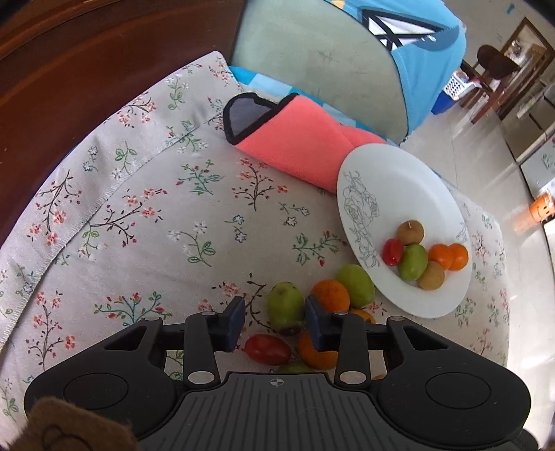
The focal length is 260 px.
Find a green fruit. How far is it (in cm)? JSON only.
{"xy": [284, 306], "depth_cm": 16.4}
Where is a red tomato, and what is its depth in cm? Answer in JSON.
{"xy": [267, 349], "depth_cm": 15.4}
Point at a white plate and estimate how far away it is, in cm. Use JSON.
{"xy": [398, 180], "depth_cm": 27.9}
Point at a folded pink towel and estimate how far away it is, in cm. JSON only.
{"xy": [298, 149], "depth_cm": 24.1}
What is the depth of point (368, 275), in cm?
19.4
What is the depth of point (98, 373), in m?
0.053
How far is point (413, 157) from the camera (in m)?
0.292
